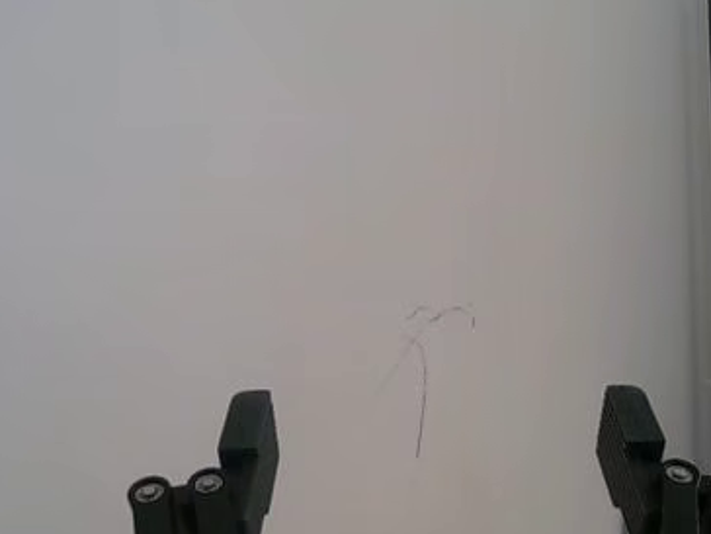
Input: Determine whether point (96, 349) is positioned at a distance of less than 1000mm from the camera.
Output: Yep.
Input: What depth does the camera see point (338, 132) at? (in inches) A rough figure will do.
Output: 26in.
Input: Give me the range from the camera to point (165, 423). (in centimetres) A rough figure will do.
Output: 51cm.
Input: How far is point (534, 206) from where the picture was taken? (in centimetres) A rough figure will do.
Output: 88cm.
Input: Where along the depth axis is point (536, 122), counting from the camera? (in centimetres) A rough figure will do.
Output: 90cm.
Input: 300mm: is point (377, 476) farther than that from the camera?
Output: Yep.
